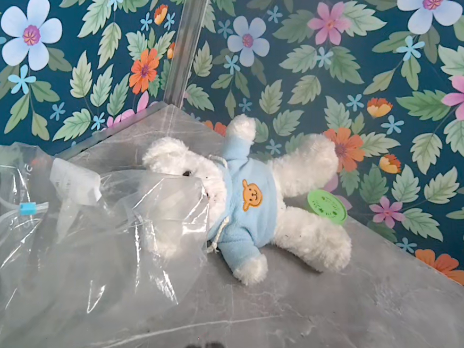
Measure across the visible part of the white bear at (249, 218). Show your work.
Physical size ≈ 21.3 cm
Endpoints: (233, 119), (260, 281)
Size in pixels = √((260 − 233)² + (281 − 119)²) = 164 px
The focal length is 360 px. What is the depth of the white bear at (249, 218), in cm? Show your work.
Depth = focal length × physical size ÷ size in pixels = 360 × 21.3 ÷ 164 = 46.8 cm
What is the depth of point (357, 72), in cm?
61.9
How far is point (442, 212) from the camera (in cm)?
64.3
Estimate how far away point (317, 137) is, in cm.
54.5
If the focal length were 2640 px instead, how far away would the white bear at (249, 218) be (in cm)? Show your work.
Depth = focal length × physical size ÷ size in pixels = 2640 × 21.3 ÷ 164 = 342.9 cm
